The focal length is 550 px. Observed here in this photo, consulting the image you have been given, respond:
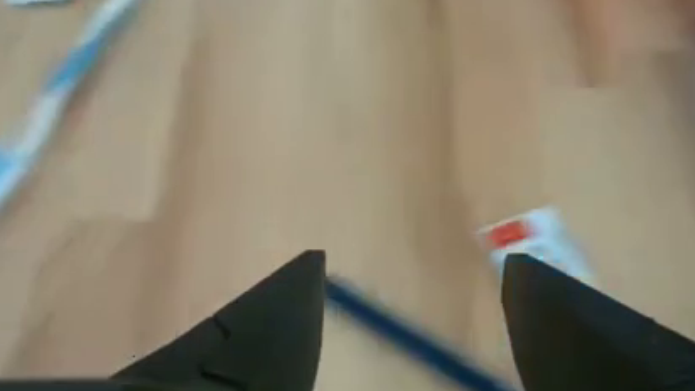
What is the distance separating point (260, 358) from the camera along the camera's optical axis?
0.217 ft

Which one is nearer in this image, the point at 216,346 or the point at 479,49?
the point at 216,346

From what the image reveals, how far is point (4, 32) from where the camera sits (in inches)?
11.81

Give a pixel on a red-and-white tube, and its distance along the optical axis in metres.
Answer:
(528, 236), 0.238 metres

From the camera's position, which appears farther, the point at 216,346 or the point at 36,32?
the point at 36,32

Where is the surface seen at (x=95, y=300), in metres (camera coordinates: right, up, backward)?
(-0.105, -0.044, -0.235)

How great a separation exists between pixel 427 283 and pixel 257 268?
7.4 centimetres

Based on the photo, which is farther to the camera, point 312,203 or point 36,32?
point 36,32

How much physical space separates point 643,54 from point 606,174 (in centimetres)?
8.2

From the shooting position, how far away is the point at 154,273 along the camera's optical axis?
240mm

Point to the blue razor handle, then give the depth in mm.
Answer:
[427, 353], 221 mm

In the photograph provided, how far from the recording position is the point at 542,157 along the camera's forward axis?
26.1 cm

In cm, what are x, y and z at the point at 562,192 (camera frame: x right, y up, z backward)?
(10.1, 0.1, -25.3)

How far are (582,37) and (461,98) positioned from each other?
0.272ft

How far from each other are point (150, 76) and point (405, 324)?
179 millimetres

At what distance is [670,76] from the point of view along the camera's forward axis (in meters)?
0.282

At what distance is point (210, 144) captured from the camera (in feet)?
0.877

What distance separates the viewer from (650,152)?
26.2cm

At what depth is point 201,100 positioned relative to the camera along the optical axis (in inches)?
10.98
